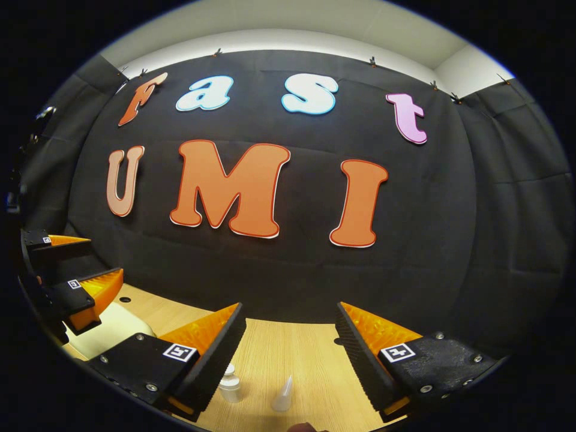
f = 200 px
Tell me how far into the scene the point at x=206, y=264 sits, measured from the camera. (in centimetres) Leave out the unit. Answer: 54.9
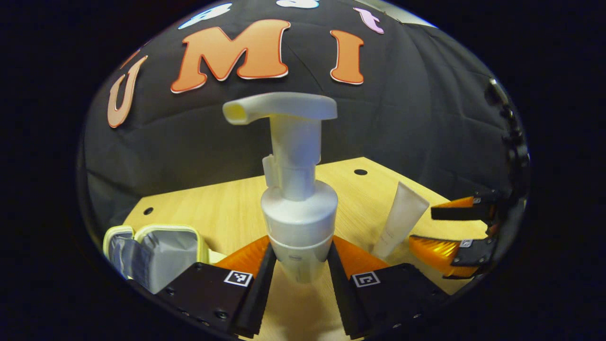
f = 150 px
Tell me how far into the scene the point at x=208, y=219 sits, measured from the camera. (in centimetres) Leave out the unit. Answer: 36.5
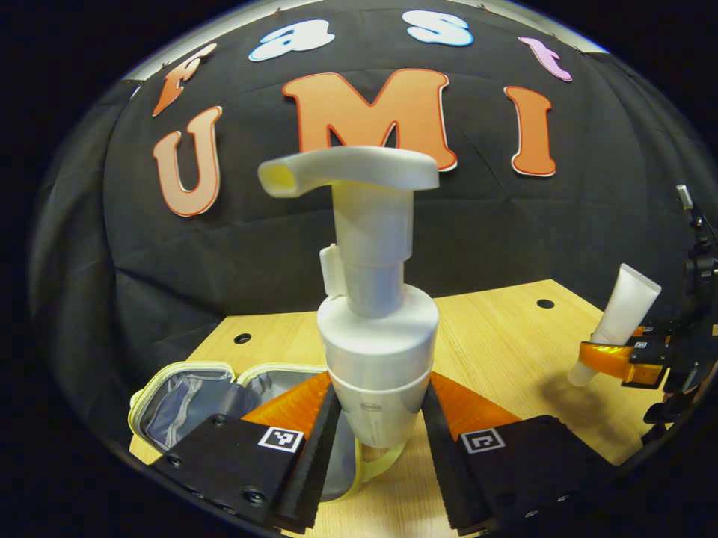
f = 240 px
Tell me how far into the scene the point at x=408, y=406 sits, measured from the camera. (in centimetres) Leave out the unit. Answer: 9.8
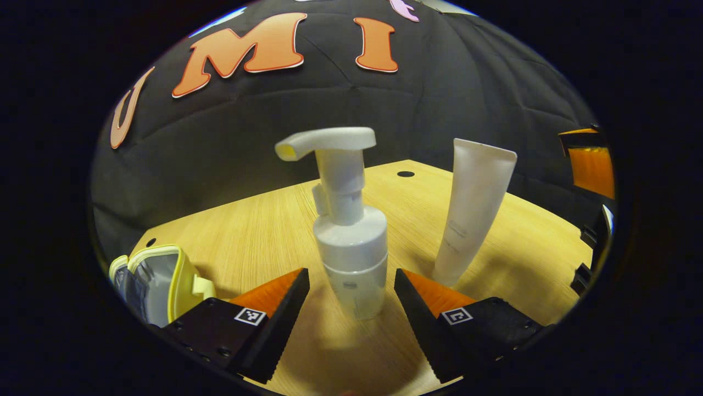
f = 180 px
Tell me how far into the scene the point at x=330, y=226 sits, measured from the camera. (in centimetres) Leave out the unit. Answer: 10.0
